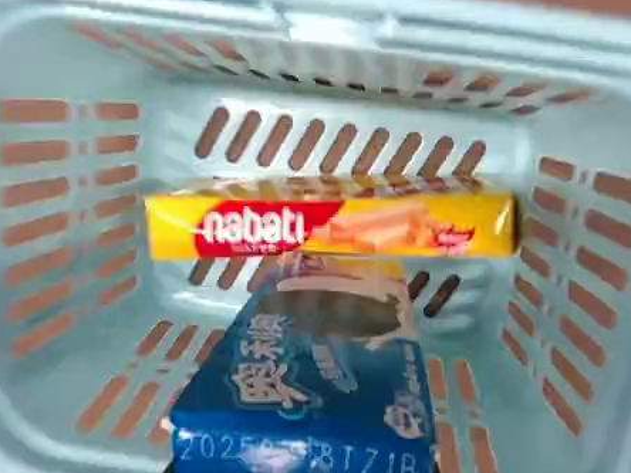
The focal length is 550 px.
The camera sees the yellow wafer box at (327, 225) at a depth of 12 inches.
Along the camera's viewing axis, the spot at pixel (375, 196) is 12 inches out.
The camera is separated from the spot at pixel (535, 193) by 14 inches.
Of the spot at pixel (292, 439) and the spot at pixel (4, 416), the more remote from the camera is the spot at pixel (4, 416).
The 3D distance between the spot at pixel (375, 196) and the spot at pixel (545, 77) comes to 4 inches.
